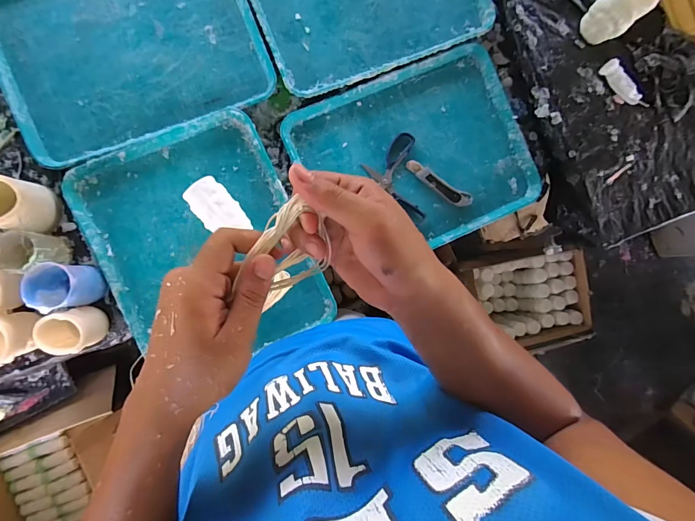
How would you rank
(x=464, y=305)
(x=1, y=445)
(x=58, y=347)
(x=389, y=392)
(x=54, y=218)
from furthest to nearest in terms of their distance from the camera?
(x=1, y=445) → (x=54, y=218) → (x=58, y=347) → (x=389, y=392) → (x=464, y=305)

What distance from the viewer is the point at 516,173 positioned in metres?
0.743

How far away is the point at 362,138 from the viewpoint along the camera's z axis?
2.351 feet

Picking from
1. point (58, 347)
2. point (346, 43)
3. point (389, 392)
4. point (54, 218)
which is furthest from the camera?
point (346, 43)

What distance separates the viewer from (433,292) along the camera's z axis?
0.268m

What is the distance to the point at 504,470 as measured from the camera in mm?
253

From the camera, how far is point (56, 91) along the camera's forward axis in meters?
0.642

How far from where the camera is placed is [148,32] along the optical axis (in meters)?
0.654

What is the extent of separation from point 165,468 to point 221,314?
0.119 meters

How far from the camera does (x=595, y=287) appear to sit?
1530 millimetres

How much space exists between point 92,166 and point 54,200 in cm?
8.5

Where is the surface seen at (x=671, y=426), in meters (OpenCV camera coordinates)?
(1.196, 0.613, 1.353)

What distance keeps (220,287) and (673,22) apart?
1.023 meters

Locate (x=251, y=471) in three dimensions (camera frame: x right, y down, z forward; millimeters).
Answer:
(-80, 176, 306)

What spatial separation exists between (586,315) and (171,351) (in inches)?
54.16

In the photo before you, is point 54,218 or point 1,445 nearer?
point 54,218

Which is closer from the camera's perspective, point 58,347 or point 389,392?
point 389,392

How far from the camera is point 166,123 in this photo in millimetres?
671

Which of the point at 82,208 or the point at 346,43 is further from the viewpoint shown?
the point at 346,43

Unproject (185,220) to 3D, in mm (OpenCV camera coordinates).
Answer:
(-295, -73, 667)

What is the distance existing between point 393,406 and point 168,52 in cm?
70.5

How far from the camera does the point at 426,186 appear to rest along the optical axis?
0.718 meters

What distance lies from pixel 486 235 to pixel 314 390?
0.941 meters
